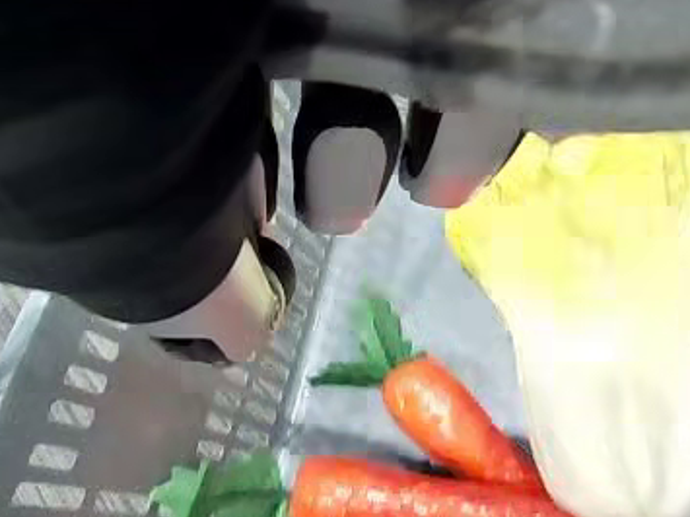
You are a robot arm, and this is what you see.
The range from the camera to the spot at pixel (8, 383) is 17 cm.
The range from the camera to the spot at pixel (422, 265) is 34 cm.
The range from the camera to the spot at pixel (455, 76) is 7 cm.
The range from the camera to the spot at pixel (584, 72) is 6 cm.
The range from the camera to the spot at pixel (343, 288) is 35 cm.
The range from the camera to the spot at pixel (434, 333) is 32 cm.
